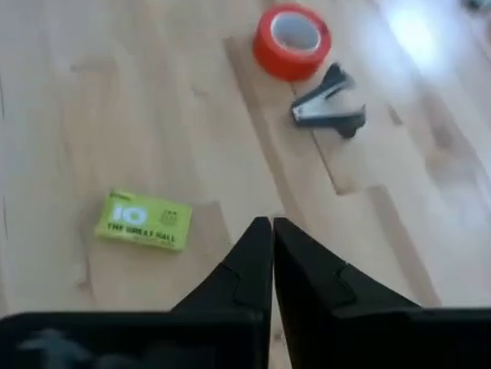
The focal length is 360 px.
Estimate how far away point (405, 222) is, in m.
0.278
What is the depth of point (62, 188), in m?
0.231
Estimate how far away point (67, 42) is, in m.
0.271
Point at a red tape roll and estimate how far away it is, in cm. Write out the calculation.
Location: (293, 38)
Edge pixels: (274, 76), (307, 9)
Size in the image = sqrt((307 - 274)^2 + (76 - 9)^2) = 75 px
Actual size ≈ 6.4 cm
Depth = focal length * actual size / size in the image = 360 * 6.4 / 75 = 30.7 cm
